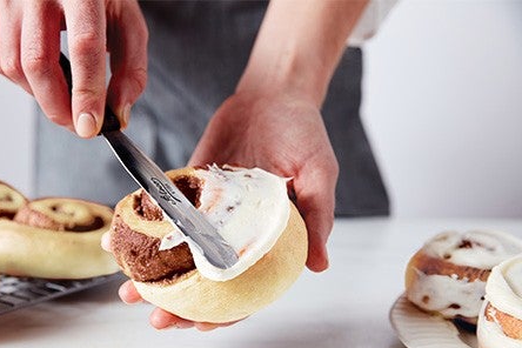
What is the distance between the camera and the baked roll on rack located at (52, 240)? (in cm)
90.0
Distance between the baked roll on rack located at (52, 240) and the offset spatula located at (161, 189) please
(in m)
0.151
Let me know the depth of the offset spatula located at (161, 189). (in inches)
30.4
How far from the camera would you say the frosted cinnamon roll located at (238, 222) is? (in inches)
30.2
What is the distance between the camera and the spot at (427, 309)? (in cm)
83.7
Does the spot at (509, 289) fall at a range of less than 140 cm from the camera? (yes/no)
Yes
